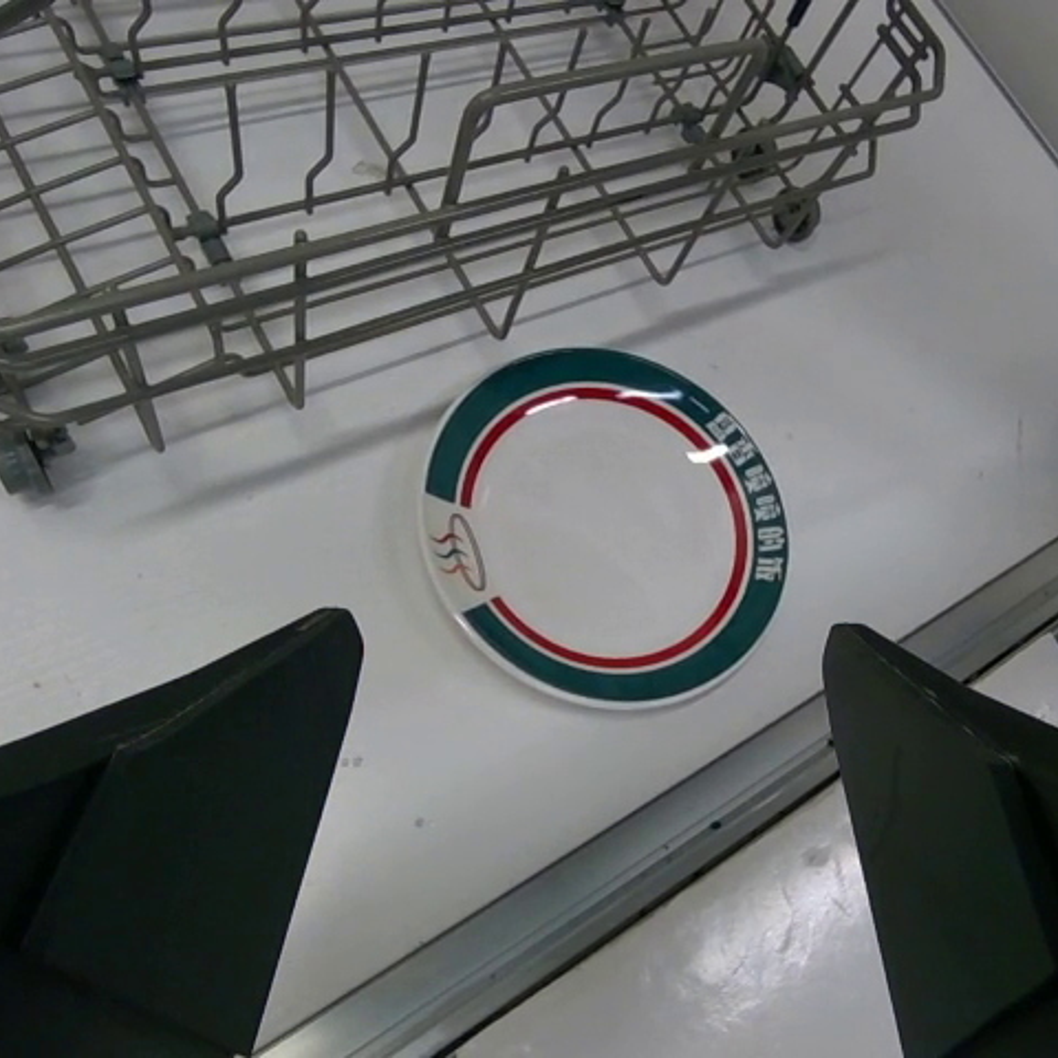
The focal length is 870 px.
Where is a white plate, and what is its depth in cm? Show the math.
Position in the image: (605, 530)
Edge pixels: (430, 456), (778, 601)
Apparent size = sqrt((778 - 430)**2 + (601 - 456)**2) = 377 px
Real size ~ 19.7 cm
Distance = focal length * real size / apparent size = 870 * 19.7 / 377 = 45.5 cm
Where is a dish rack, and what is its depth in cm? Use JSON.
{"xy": [177, 197], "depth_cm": 44.1}
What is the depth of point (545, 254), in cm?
51.6
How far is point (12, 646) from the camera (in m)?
0.358
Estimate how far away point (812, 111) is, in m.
0.650
